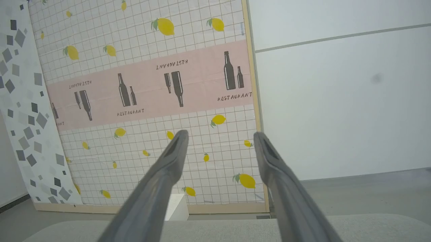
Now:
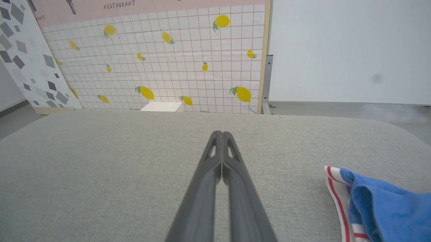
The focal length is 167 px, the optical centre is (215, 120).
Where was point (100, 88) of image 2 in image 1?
[104, 183]
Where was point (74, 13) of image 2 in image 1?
[91, 120]
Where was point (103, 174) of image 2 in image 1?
out of view
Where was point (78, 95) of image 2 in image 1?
[81, 190]
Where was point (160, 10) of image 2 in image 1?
[165, 115]
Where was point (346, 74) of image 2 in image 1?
[344, 149]
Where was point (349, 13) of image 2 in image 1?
[328, 99]
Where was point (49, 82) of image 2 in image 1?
[55, 179]
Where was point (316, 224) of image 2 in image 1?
out of view
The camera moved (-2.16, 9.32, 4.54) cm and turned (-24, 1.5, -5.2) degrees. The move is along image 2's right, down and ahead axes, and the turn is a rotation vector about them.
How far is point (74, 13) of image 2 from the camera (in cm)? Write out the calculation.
In image 1: (91, 120)
Lens distortion: too large to triangulate
Depth ≈ 83.6 cm
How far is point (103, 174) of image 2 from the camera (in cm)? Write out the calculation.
In image 1: out of view, so can't triangulate
Depth ≈ 28.5 cm
